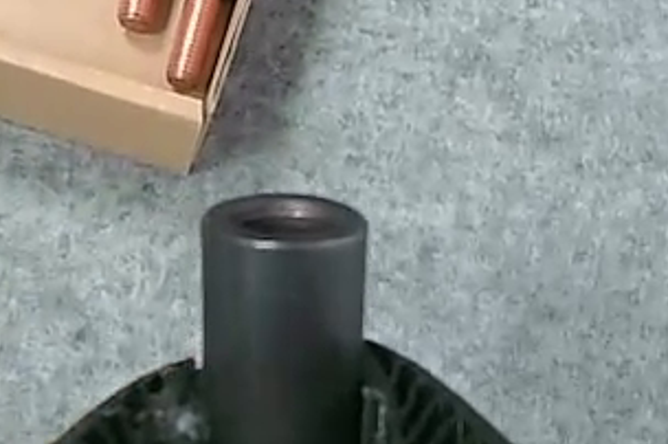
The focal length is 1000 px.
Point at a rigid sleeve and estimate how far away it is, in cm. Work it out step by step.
Location: (284, 354)
Endpoints: (203, 362), (361, 362)
Span in pixels = 361 - 203 = 158 px
True span ~ 1.9 cm
Distance from the camera = focal length * true span / span in pixels = 1000 * 1.9 / 158 = 12.0 cm
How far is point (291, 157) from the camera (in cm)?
27.7
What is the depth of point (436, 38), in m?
0.295
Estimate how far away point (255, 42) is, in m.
0.284
